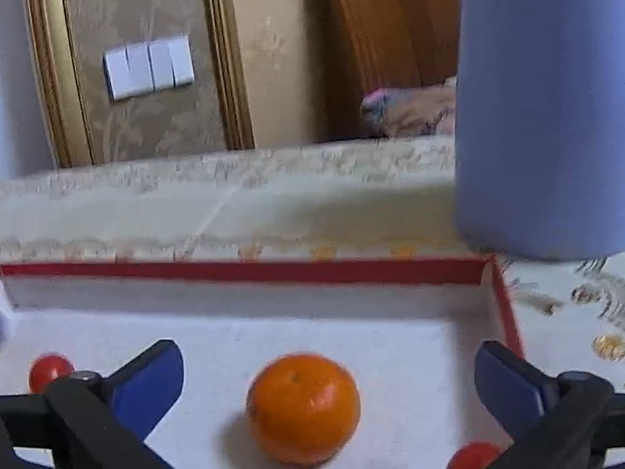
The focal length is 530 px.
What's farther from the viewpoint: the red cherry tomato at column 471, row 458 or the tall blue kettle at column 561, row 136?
Ranking the red cherry tomato at column 471, row 458 and the tall blue kettle at column 561, row 136 by depth, the farther comes out as the tall blue kettle.
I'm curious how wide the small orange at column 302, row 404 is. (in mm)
To grasp the small orange at column 302, row 404, the gripper must open about 43 mm.
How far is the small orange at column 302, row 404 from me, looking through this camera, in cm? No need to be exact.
The camera sees the small orange at column 302, row 404 at a depth of 18 cm.
